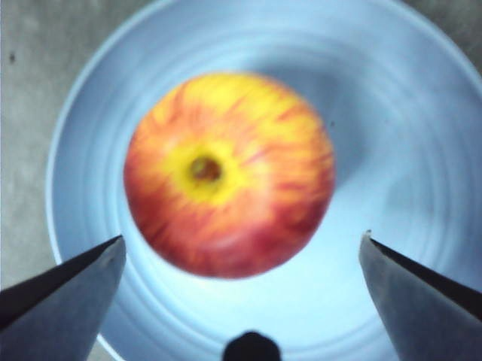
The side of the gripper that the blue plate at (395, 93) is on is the right.
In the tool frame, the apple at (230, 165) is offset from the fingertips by 0.005 meters left, 0.041 meters up and 0.024 meters back.
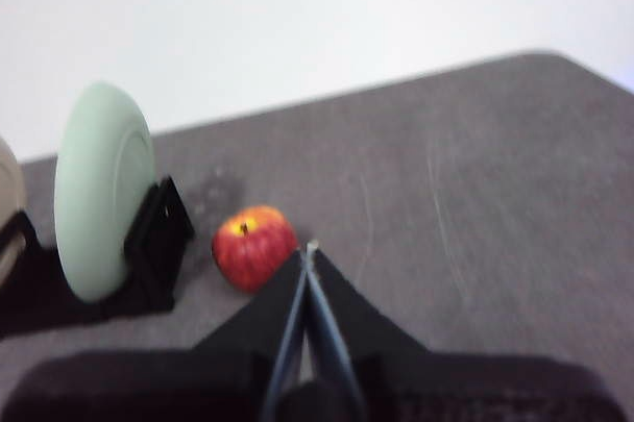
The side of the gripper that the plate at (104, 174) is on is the left.
